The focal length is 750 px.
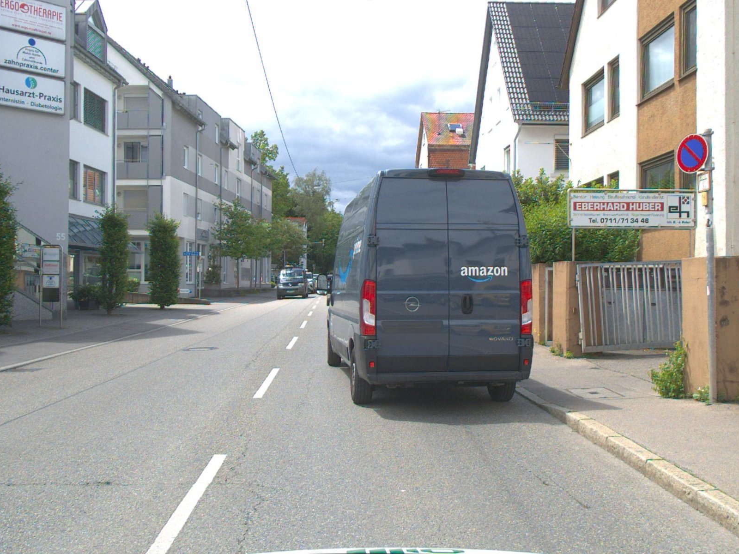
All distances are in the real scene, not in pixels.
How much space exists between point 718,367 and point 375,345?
3757 millimetres

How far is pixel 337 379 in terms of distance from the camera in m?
11.3

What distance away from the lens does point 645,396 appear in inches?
357

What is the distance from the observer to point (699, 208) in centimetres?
1426

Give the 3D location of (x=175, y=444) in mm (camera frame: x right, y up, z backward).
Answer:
(-1809, -1487, -6957)

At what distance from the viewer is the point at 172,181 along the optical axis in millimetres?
44730

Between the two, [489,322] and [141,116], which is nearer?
[489,322]

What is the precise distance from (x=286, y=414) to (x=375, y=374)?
123 centimetres

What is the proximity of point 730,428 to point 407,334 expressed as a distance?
3.28 m

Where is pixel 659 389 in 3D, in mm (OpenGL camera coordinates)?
(3667, -1353, -9445)

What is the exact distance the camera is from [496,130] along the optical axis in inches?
1337

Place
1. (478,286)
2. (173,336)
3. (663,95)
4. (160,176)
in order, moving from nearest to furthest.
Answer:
(478,286) → (663,95) → (173,336) → (160,176)

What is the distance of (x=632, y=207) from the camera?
14260mm

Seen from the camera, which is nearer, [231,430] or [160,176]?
[231,430]

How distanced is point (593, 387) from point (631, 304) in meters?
4.98

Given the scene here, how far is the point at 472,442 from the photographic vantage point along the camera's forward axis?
7.03 metres

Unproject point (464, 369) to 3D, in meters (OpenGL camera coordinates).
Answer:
(1.05, -0.97, -8.26)

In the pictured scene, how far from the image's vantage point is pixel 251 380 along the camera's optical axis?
435 inches

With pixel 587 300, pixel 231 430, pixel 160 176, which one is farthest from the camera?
pixel 160 176

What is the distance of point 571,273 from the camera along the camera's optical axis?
13.7 meters

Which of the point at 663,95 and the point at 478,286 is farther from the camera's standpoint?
the point at 663,95

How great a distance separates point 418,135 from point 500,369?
56.2 m

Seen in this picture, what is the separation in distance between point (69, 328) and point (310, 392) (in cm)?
1293
